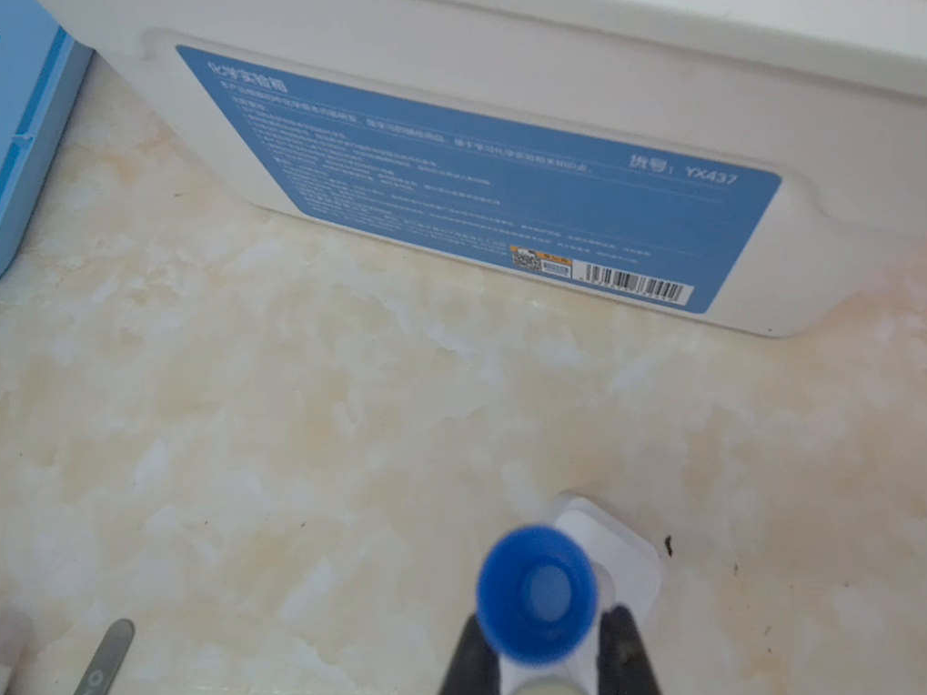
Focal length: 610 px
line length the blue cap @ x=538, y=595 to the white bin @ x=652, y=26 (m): 0.093
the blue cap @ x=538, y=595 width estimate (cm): 1.6
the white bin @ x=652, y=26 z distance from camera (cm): 11.4
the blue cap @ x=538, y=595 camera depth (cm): 8.1
